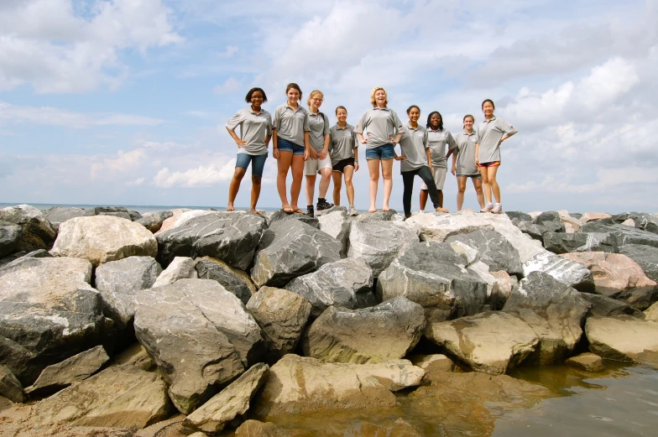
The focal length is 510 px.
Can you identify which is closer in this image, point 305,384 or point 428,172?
point 305,384

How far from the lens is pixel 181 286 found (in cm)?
663

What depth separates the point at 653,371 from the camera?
6.82 metres

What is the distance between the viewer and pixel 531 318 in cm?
739

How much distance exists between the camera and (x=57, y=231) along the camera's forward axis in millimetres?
8805

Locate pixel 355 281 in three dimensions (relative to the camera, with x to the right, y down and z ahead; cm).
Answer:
(40, 95, 762)

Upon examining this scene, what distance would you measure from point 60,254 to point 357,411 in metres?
5.19

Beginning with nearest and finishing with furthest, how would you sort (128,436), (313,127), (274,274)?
(128,436), (274,274), (313,127)

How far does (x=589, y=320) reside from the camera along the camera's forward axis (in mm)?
7699

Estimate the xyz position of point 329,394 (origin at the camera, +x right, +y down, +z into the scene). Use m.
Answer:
(0.00, 1.97, 5.66)

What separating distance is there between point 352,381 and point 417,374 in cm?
81

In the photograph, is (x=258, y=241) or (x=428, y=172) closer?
(x=258, y=241)

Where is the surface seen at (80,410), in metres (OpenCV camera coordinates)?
(-2.59, 2.00, 5.29)

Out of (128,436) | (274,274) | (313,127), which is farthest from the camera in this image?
(313,127)

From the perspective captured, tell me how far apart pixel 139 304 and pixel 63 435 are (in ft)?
5.39

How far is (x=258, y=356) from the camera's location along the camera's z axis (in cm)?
609

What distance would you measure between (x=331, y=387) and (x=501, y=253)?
4824 millimetres

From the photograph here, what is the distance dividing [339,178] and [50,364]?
269 inches

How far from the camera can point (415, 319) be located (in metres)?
6.76

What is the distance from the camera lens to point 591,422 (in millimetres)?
5332

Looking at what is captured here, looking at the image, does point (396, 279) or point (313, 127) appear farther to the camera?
point (313, 127)

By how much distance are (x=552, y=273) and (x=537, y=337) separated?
242 centimetres

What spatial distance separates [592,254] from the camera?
9695mm
